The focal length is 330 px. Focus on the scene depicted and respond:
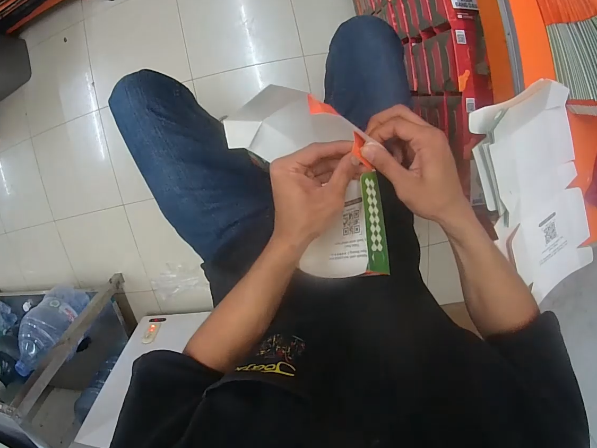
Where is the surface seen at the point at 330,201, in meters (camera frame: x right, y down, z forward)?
(0.031, -0.022, 0.320)

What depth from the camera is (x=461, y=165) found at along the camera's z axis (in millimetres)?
534

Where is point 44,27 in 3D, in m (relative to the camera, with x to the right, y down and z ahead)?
(-1.014, -0.811, 0.841)

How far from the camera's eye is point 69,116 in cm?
103.1

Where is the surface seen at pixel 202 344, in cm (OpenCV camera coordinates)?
(-10.9, 14.2, 35.1)

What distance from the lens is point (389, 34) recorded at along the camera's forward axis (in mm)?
463

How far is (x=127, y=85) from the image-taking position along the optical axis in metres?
0.43

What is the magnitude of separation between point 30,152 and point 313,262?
4.676 feet

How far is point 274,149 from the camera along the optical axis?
40.8 centimetres

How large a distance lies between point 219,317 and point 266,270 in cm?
8.2

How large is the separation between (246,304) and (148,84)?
1.239ft

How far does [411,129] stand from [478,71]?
0.992ft

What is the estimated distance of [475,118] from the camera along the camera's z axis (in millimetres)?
345

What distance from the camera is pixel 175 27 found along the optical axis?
0.95m

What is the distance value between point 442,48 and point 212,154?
0.45 m

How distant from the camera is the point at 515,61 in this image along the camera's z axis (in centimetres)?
32.4

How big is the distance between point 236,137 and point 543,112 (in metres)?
0.42

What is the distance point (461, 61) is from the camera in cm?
45.2
